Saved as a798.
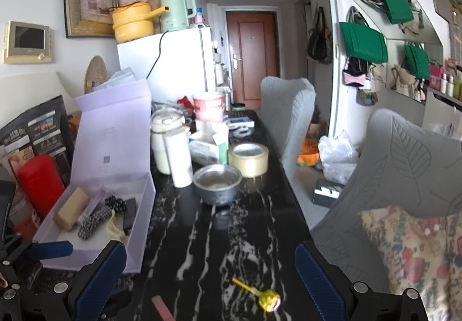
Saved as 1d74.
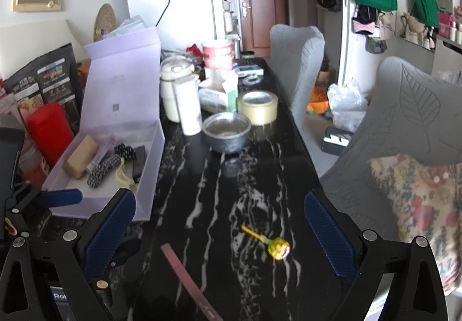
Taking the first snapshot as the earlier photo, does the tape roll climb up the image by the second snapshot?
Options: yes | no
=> yes
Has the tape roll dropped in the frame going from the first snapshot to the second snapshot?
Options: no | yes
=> no
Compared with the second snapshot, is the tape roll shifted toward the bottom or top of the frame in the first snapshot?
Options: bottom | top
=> bottom
